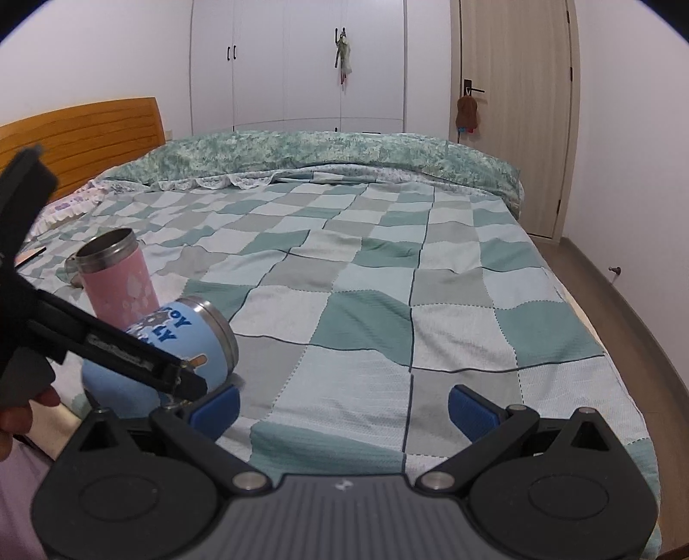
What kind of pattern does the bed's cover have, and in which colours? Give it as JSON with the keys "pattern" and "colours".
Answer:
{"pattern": "checked patchwork of squares", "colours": ["green", "grey", "white"]}
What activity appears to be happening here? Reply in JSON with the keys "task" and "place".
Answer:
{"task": "handling cup-like containers with grippers", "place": "on a bed"}
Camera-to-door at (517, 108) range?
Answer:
roughly 1.595 m
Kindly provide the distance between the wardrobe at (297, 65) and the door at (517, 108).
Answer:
roughly 1.534 m
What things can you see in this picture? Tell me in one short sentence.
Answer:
I can see a bed with a wooden headboard, a pink cup, a blue cup-like container, black grippers, a white wardrobe and a wooden door.
